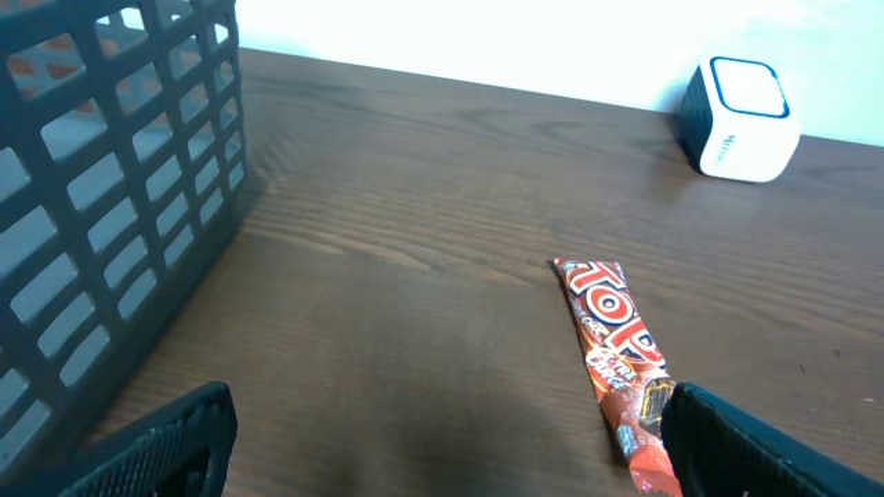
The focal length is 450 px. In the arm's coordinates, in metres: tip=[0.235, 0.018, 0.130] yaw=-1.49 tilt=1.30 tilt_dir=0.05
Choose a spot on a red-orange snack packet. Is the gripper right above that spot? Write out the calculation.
Red-orange snack packet: pixel (633, 384)
Spot straight below the gripper: below the image
Error right in the image ≈ 0.119 m
Error up in the image ≈ 0.086 m
Image right, in the arm's axes = (cos(yaw), sin(yaw)) = (cos(-1.49), sin(-1.49)) = (0.081, -0.997)
Image up, in the arm's axes = (-sin(yaw), cos(yaw)) = (0.997, 0.081)
Move = error right × image right + error up × image up = 0.119 × (0.081, -0.997) + 0.086 × (0.997, 0.081) = (0.095, -0.112) m
Target = tip + move = (0.235, 0.018) + (0.095, -0.112) = (0.330, -0.094) m
Distance to move = √(0.095² + (-0.112)²) = 0.147 m
Lined up (within 0.02 m)? 0.147 ≥ 0.02, so no
